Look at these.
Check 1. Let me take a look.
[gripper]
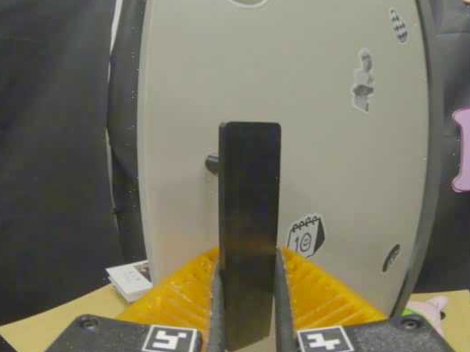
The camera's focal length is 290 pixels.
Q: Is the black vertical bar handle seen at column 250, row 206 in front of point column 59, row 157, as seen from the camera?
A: yep
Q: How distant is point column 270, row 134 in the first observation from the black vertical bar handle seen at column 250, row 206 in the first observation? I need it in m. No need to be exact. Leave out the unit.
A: 0.04
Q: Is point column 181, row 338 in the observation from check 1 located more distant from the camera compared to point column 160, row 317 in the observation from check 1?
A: nope
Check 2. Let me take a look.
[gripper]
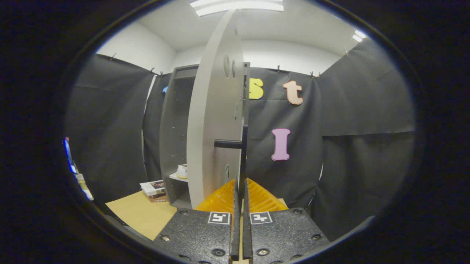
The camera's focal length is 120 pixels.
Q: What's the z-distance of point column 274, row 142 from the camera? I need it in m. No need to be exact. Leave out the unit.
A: 0.81
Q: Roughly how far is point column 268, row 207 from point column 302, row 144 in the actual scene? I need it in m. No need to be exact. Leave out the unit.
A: 0.84
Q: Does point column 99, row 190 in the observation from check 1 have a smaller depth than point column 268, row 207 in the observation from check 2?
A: nope
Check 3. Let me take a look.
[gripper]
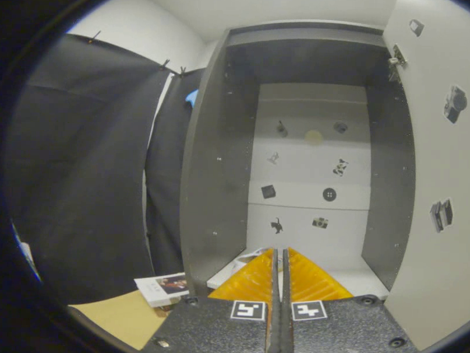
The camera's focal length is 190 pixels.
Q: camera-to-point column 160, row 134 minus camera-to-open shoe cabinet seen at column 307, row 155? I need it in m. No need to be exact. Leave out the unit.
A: 0.50
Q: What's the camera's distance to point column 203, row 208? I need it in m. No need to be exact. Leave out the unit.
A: 0.32
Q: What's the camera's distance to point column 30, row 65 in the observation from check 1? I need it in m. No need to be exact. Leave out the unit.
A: 0.83
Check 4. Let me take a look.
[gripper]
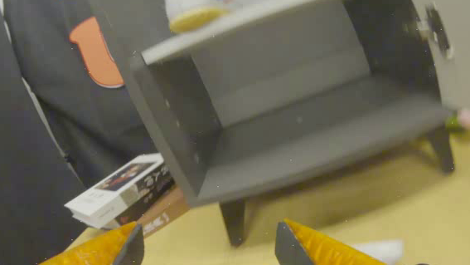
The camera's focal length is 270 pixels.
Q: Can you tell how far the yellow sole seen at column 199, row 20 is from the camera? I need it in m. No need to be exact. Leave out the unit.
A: 0.27
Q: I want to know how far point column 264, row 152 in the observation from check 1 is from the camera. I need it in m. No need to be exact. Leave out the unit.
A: 0.13
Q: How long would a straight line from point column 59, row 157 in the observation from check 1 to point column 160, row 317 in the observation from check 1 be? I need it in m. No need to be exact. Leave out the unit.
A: 1.14
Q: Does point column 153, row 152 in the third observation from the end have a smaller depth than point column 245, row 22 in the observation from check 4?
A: nope
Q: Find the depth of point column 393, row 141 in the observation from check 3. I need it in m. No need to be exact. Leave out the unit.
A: 0.26
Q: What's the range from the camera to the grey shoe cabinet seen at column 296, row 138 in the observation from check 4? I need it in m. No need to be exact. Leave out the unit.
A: 0.37
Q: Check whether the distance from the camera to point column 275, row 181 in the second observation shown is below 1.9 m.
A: yep
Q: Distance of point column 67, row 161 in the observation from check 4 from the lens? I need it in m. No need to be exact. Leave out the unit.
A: 0.87
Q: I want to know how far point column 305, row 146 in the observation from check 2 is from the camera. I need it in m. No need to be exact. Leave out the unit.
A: 0.77
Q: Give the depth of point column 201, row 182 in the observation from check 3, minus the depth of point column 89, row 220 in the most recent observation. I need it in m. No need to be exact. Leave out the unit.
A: -0.08
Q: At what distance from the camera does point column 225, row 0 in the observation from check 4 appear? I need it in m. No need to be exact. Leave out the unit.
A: 0.29
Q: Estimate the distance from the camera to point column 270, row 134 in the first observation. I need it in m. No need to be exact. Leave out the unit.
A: 0.13
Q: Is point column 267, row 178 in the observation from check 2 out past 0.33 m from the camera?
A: yep
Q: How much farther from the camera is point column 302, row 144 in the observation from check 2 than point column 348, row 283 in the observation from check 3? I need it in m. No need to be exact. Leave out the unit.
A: 0.51
